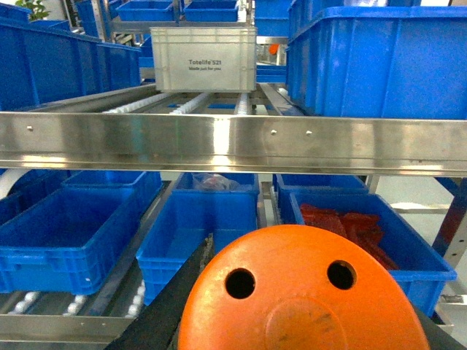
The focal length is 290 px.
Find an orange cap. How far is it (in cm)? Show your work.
Pixel: (303, 292)
Endpoints: (193, 287), (400, 287)
Size in the image = 400 − 193 = 207 px
Real size ≈ 5.0 cm
Depth = focal length × real size ÷ size in the image = 290 × 5.0 ÷ 207 = 7.0 cm
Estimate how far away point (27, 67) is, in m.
0.597
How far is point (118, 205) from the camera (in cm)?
120.3
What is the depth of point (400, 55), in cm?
44.2
